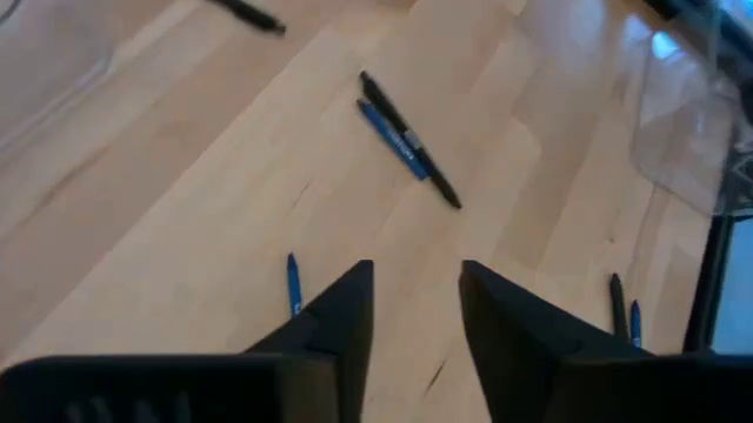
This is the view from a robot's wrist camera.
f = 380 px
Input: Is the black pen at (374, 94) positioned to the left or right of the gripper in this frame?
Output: left
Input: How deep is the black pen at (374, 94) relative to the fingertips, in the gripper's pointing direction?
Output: 0.248 meters
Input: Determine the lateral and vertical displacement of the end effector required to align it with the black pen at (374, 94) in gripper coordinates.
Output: 0.016 meters left and 0.041 meters up
